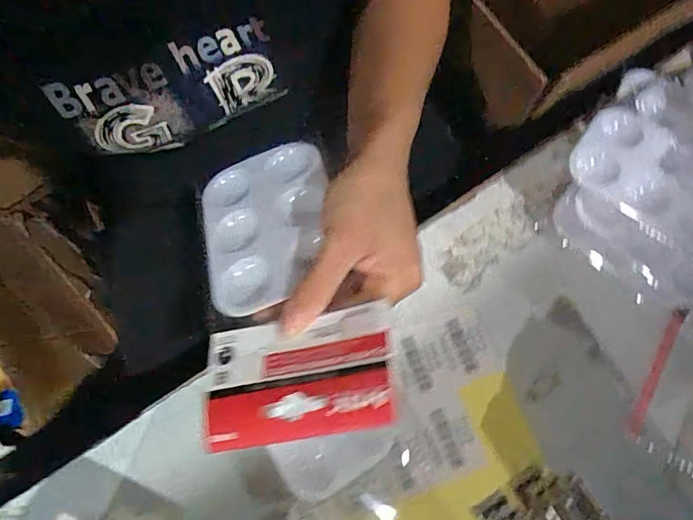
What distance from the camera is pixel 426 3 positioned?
33.7 cm

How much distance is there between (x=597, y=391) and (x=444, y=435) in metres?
0.13

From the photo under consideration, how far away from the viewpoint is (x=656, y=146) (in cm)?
36.9

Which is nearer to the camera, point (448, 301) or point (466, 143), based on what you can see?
point (448, 301)

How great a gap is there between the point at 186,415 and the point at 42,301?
343mm

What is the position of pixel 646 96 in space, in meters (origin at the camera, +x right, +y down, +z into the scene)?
(0.253, -0.138, 0.405)

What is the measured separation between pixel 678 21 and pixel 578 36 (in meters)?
0.20

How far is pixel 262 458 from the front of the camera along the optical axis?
0.37m

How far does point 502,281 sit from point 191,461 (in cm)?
28.6

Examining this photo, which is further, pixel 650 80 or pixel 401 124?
pixel 650 80

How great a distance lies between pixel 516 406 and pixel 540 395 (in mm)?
22

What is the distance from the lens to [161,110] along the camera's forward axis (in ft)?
0.95

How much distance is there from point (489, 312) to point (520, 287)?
1.32 inches

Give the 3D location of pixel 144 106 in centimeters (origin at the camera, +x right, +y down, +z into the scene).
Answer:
(-12.0, -9.1, 28.5)

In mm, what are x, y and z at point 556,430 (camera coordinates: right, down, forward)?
(163, 132, 371)

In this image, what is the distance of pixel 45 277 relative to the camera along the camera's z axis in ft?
2.04

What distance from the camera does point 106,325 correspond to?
2.150ft

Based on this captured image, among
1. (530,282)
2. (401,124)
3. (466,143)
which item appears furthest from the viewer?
(466,143)

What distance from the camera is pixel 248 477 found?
0.36m

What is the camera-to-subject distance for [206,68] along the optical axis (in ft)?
0.95

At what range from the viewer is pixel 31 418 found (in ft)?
1.59

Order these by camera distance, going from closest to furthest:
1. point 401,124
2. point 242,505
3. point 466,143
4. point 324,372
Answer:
point 324,372 < point 401,124 < point 242,505 < point 466,143
